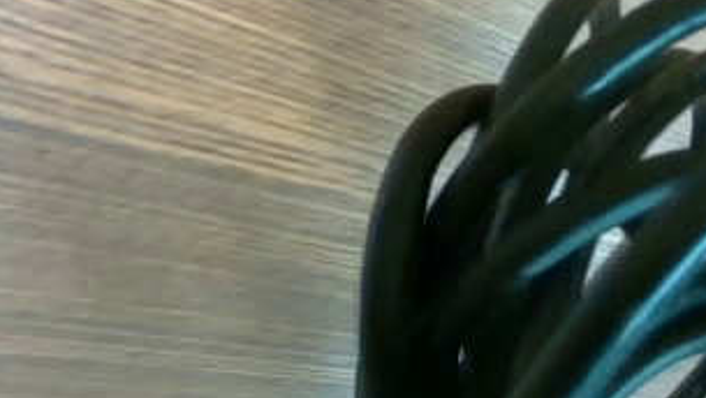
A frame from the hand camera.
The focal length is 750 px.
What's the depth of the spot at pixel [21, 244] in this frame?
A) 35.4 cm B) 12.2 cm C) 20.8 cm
C
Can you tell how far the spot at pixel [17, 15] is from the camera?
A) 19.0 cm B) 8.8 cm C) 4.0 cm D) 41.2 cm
A
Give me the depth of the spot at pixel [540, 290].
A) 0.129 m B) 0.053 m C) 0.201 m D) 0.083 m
D
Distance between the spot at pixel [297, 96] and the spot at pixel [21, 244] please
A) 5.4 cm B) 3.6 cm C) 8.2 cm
C
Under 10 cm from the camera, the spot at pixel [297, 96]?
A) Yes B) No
B
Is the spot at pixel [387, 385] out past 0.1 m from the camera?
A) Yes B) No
B
